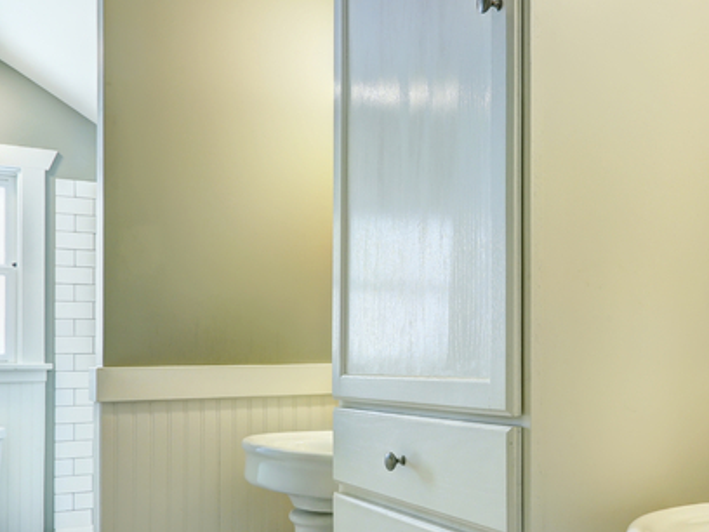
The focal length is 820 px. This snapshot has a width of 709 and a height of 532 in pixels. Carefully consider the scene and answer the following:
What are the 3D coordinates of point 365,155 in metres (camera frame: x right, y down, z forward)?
(0.03, -0.19, 1.51)

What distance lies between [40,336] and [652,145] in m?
2.94

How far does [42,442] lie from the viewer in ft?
11.4

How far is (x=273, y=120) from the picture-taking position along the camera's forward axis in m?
2.39

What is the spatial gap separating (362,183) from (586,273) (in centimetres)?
55

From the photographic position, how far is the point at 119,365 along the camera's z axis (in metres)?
2.16

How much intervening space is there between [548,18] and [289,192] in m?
1.39

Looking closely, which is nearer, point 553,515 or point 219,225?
point 553,515

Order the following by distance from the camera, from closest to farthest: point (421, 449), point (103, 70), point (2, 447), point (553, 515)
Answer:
point (553, 515) → point (421, 449) → point (103, 70) → point (2, 447)

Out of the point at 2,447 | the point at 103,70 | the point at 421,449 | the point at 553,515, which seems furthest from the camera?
the point at 2,447

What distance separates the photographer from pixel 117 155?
2.20 m

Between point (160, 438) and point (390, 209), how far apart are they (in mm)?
1113

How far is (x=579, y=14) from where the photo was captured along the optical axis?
1.10m

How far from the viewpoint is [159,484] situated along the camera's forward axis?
2.18 m

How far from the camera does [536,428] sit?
1.01 meters

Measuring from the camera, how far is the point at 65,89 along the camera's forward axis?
3545 millimetres

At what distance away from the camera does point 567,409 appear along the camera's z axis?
103 cm

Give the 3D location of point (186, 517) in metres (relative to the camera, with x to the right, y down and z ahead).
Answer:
(-0.43, 0.67, 2.20)

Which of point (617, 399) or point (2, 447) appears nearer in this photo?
point (617, 399)

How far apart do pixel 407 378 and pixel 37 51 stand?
8.38ft

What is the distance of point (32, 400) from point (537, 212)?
292cm

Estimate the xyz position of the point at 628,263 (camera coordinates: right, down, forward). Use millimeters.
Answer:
(387, -3, 1108)

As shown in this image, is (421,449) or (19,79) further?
(19,79)
